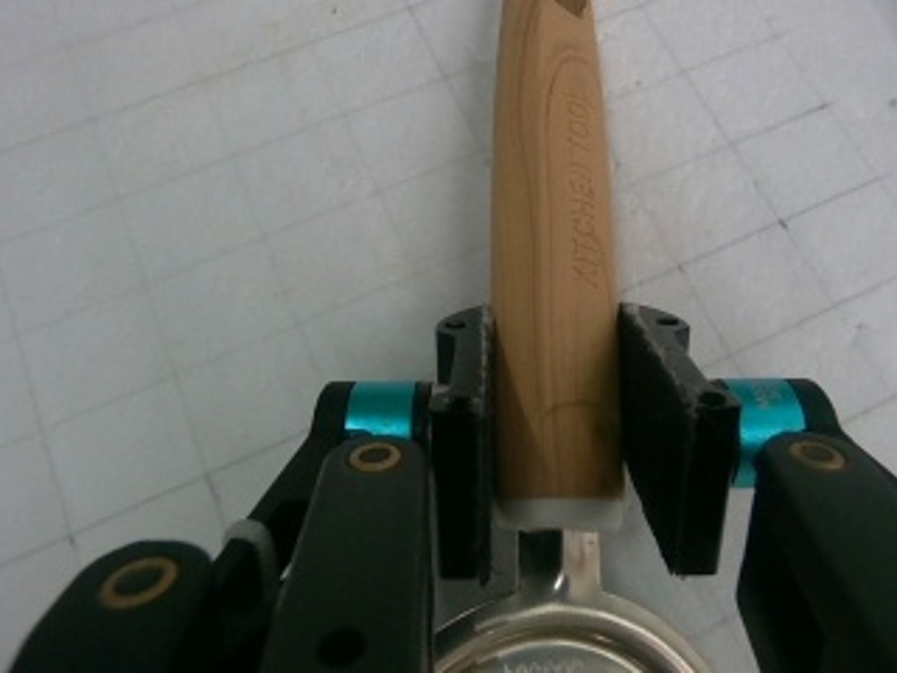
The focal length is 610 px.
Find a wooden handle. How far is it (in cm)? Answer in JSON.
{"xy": [553, 208], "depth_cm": 9.1}
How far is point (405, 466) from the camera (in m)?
0.07
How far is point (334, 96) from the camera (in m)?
0.13
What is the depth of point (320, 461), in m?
0.07
